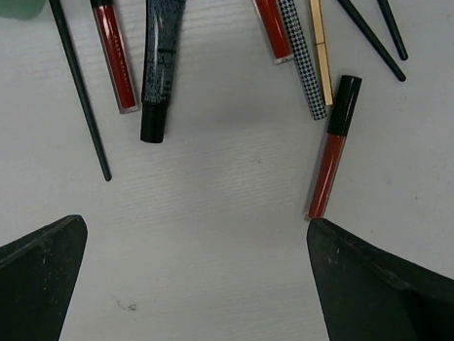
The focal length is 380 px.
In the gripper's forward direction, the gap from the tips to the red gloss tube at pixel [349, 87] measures 0.116 m.
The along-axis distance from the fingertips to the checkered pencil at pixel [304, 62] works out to 0.126 m.
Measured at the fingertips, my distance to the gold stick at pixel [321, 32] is 0.153 m.
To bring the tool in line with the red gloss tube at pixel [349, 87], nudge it right.
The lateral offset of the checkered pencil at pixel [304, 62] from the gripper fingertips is 0.063 m to the right.
